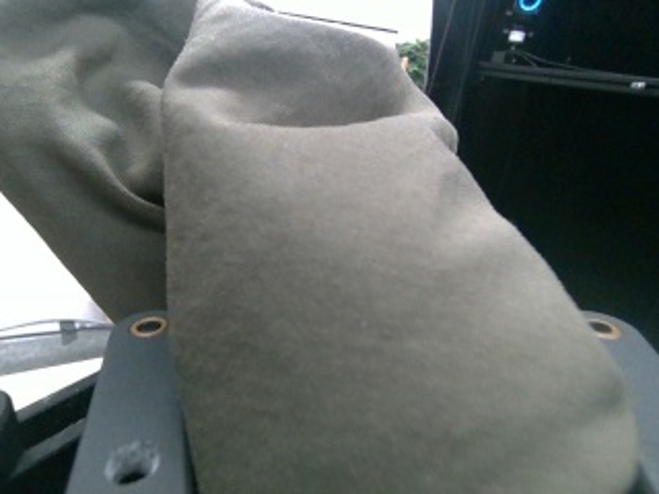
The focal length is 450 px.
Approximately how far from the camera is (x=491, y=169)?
1.499 meters

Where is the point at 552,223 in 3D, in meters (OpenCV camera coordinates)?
(0.642, -0.068, 1.335)

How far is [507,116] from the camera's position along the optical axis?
4.677 feet

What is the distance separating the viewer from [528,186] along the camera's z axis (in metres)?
1.398

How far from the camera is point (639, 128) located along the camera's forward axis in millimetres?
1127

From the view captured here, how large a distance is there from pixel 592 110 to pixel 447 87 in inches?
17.46

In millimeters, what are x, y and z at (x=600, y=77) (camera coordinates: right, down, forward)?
(677, -427, 1164)

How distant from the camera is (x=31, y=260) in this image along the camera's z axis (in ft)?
6.360

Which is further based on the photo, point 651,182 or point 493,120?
point 493,120

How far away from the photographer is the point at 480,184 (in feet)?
5.040

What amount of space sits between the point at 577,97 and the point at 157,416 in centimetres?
143.7

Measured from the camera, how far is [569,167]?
1288mm

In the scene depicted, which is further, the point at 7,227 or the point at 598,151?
the point at 7,227

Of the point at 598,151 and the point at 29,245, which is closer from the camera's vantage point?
the point at 598,151

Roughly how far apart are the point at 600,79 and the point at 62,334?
180.9 centimetres

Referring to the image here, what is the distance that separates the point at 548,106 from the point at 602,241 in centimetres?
41.4

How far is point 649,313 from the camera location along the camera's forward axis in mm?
1116
